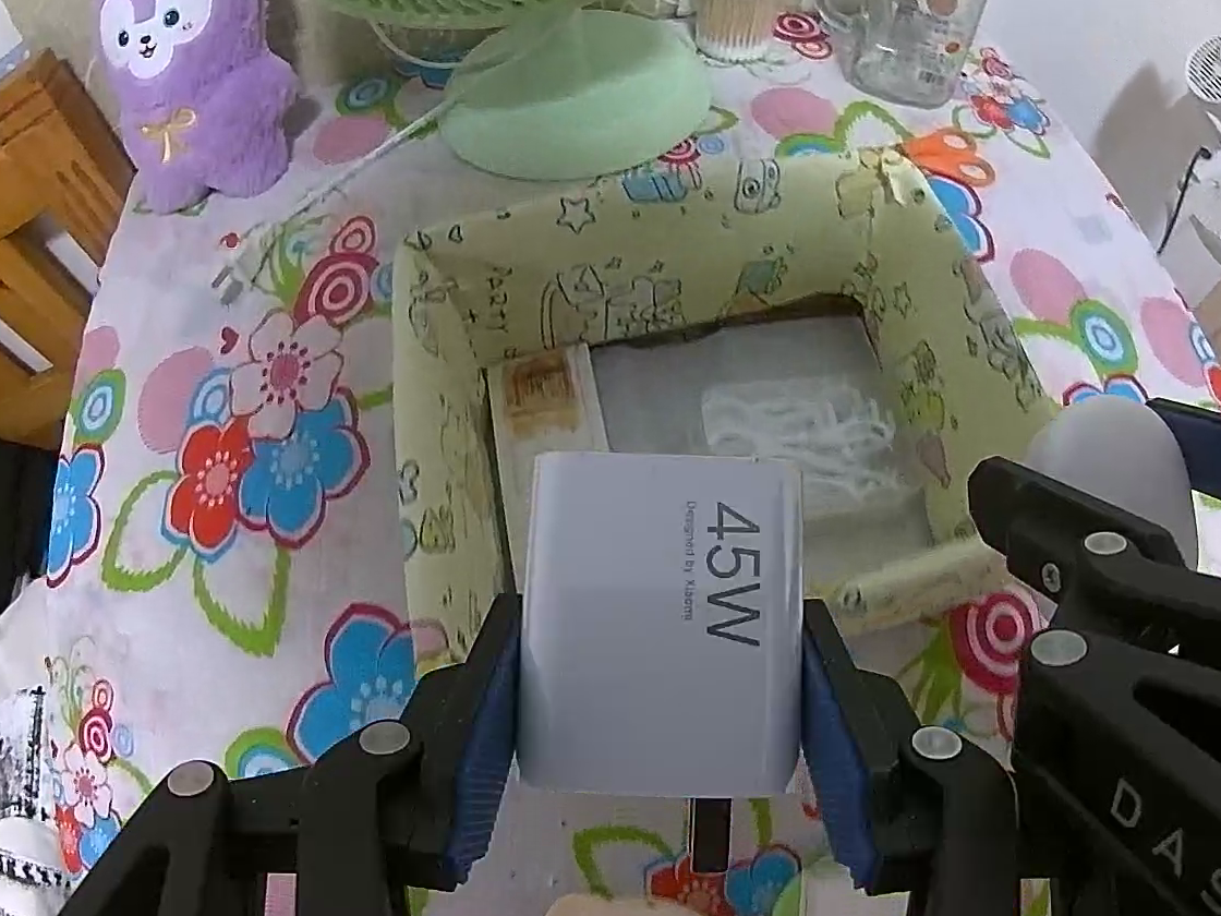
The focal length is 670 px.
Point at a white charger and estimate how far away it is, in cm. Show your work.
Pixel: (661, 629)
Opposite edges: (523, 621), (800, 630)
Apparent size = √((800 - 523)² + (630 - 621)²) = 277 px
True size ≈ 4.3 cm
Depth = focal length × true size / apparent size = 670 × 4.3 / 277 = 10.4 cm
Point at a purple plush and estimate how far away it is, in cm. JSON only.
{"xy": [201, 87], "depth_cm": 28.8}
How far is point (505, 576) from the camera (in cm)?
23.5
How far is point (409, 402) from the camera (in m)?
0.19
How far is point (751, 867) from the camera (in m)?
0.21
